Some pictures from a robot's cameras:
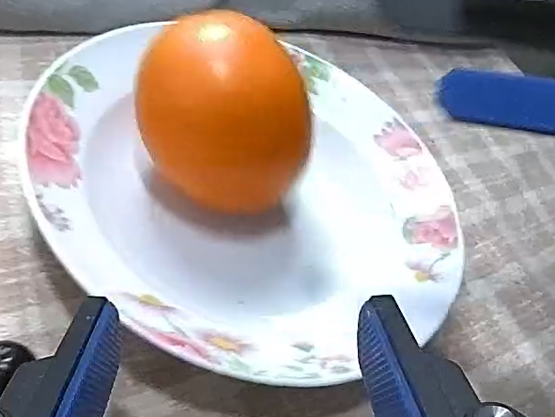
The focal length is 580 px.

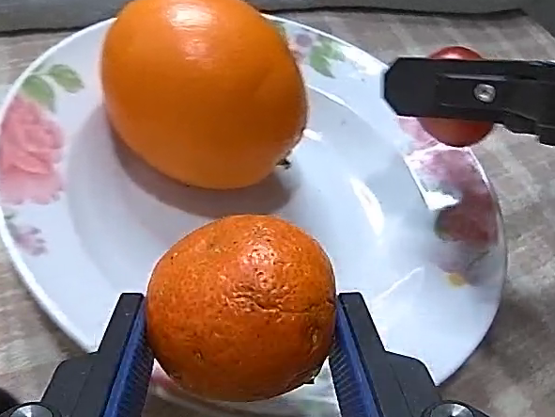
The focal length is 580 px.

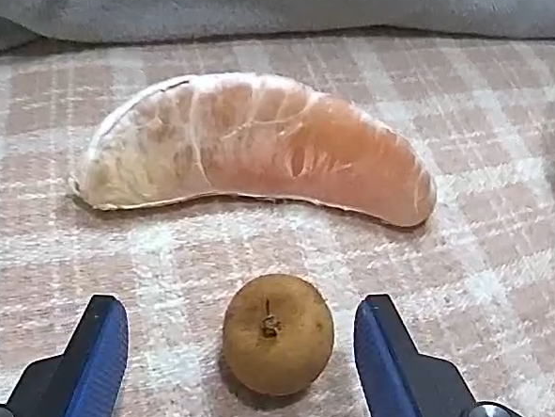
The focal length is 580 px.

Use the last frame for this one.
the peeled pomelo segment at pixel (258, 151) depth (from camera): 0.17 meters
